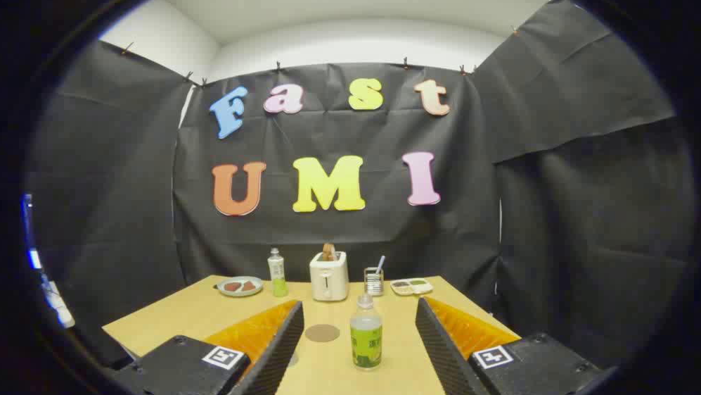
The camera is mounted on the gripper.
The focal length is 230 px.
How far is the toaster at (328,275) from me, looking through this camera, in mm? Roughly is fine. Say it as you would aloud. seven hundred forty-seven millimetres
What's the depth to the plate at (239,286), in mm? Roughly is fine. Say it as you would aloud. eight hundred five millimetres
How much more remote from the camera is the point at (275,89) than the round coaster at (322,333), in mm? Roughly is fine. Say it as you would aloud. six hundred thirty-eight millimetres
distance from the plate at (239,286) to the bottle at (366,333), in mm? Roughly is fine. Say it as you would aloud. seven hundred six millimetres
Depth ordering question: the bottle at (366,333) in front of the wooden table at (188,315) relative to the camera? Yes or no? yes
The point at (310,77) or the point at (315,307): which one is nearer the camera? the point at (315,307)
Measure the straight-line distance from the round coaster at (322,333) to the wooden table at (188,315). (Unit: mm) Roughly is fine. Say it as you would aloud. four hundred sixty-three millimetres
